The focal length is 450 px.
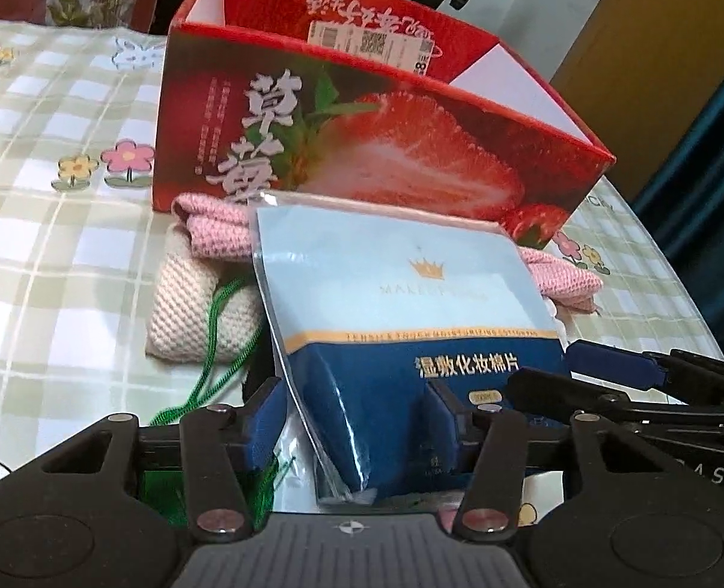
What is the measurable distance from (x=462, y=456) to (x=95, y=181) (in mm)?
286

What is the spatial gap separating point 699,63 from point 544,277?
29.38 inches

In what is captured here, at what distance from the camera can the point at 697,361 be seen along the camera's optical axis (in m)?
0.192

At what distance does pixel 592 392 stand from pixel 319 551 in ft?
0.473

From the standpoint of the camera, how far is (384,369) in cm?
17.0

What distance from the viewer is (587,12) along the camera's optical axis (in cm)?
71.5

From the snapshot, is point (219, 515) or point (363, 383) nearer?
point (219, 515)

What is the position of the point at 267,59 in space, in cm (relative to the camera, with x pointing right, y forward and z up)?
(-4.7, 20.0, 11.7)

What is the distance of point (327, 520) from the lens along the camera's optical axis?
6.2cm

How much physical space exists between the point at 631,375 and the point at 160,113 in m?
0.290

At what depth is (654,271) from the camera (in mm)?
485

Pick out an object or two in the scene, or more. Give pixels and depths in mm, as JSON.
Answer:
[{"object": "green-checked tablecloth", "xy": [12, 188], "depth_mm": 229}, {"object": "open red strawberry box", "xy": [360, 116], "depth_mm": 235}, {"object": "cream knitted cloth", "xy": [199, 301], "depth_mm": 200}]

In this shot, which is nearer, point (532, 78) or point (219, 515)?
point (219, 515)

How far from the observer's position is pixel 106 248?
0.771ft

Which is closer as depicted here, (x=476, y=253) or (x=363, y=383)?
(x=363, y=383)

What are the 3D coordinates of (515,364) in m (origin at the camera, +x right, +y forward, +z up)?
(0.071, 0.198, -0.033)

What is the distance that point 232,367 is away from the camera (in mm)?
211

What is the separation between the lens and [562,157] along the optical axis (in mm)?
277
